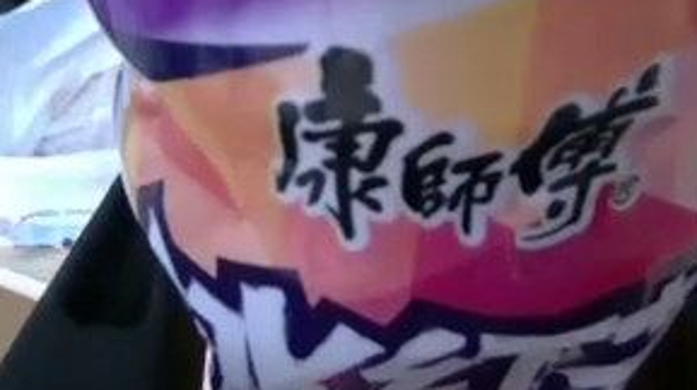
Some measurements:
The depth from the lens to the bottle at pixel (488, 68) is 0.054m.
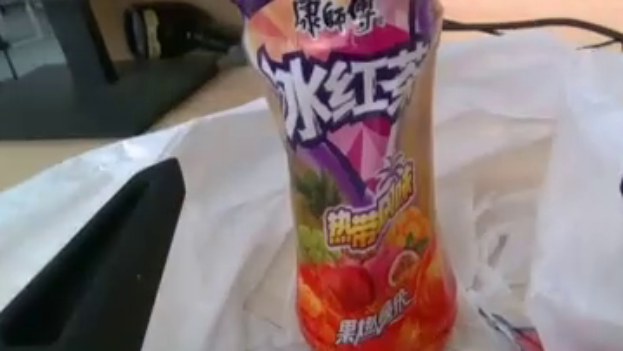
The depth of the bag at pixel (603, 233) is 0.203m.
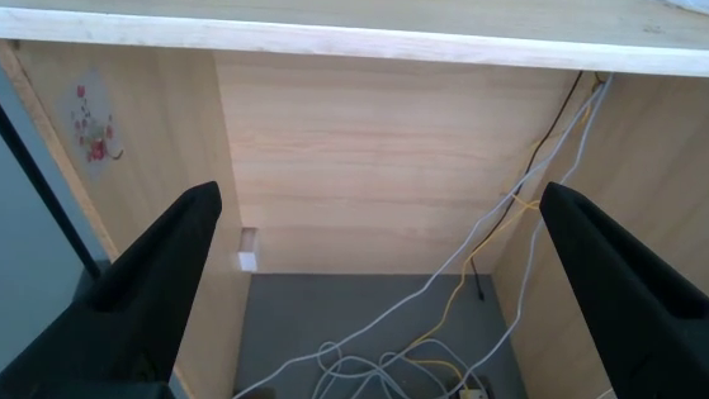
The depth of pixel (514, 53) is 0.258m.
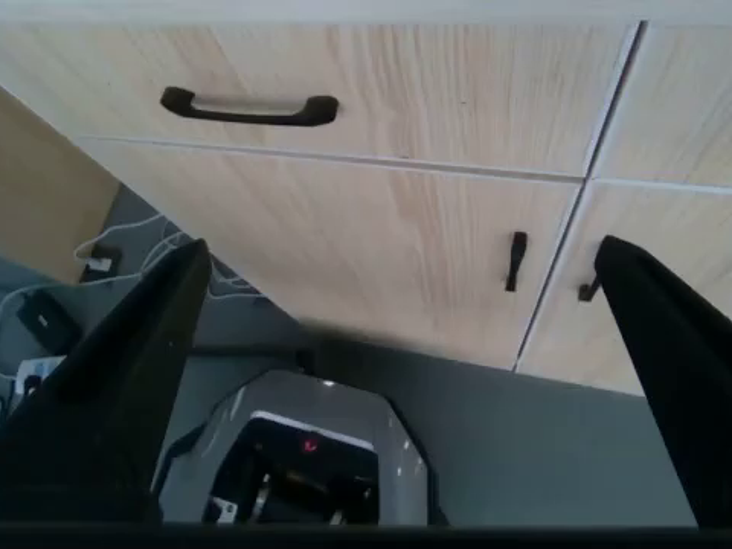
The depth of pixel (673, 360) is 0.089m.
